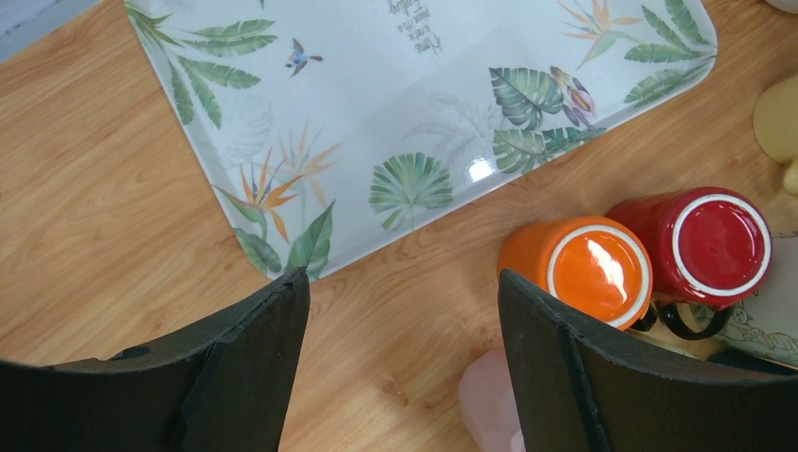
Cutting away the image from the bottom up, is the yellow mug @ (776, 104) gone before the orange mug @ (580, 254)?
No.
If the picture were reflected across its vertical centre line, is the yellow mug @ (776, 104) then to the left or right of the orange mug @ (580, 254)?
Left.
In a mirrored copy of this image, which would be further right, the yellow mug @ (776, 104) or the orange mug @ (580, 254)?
The orange mug.
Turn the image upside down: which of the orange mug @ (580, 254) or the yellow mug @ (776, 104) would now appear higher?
The orange mug.
